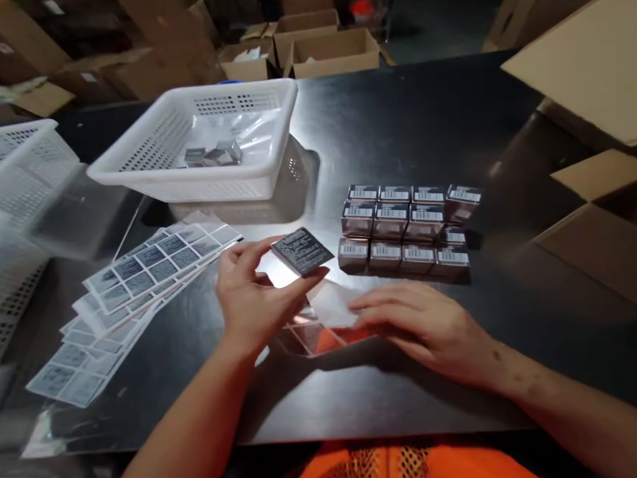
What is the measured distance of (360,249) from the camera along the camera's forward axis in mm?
341

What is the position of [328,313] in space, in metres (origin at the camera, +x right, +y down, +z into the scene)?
(0.010, 0.093, 0.231)

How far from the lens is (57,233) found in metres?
0.624

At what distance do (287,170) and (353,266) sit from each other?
334 mm

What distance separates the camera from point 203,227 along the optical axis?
46.9 cm

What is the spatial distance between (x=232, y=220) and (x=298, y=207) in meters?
0.127

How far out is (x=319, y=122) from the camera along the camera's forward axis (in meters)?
0.771

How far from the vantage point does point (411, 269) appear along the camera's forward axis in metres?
0.344

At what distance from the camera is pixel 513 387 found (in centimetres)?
17.7

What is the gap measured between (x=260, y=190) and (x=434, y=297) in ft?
1.233

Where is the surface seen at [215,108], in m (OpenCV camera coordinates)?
(-0.252, -0.425, 0.639)

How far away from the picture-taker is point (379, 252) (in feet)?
1.093

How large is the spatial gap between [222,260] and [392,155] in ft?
2.135

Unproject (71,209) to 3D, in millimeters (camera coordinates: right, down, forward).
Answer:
(-701, -111, 725)

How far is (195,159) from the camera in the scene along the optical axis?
1.789 ft

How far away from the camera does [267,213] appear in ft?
1.581
